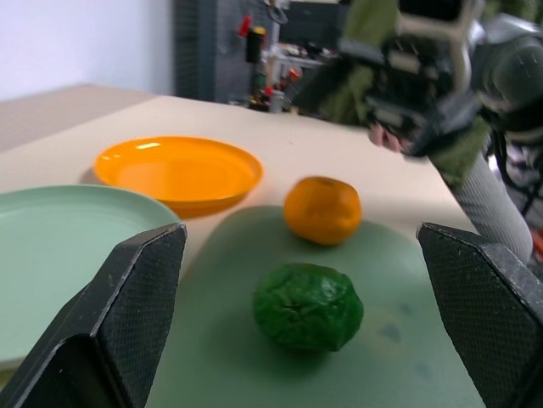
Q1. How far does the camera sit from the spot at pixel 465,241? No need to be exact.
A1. about 78 millimeters

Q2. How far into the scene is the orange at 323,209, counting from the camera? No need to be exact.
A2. about 291 millimeters

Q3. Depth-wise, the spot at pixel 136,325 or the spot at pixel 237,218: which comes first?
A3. the spot at pixel 136,325

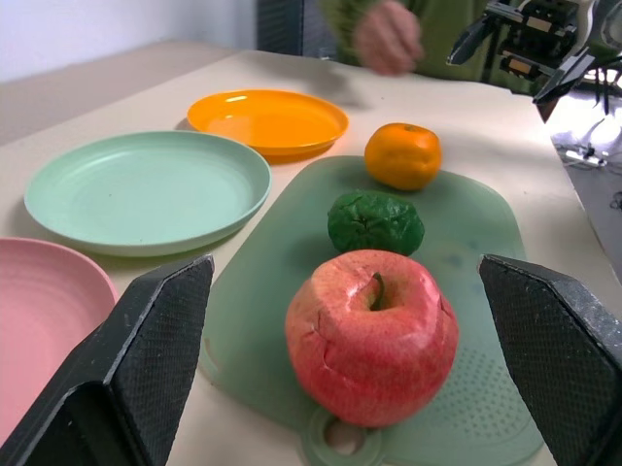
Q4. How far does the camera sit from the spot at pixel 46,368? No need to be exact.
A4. about 191 millimeters

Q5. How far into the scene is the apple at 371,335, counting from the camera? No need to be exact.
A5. about 150 millimeters

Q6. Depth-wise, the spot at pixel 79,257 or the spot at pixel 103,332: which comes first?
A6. the spot at pixel 103,332

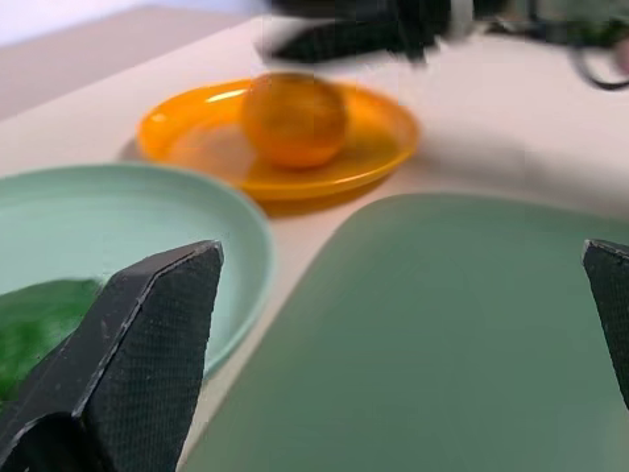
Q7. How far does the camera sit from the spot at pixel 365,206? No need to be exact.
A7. about 315 millimeters

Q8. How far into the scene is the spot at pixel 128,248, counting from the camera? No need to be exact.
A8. about 274 millimeters

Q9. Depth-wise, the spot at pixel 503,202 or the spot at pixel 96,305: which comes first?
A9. the spot at pixel 96,305

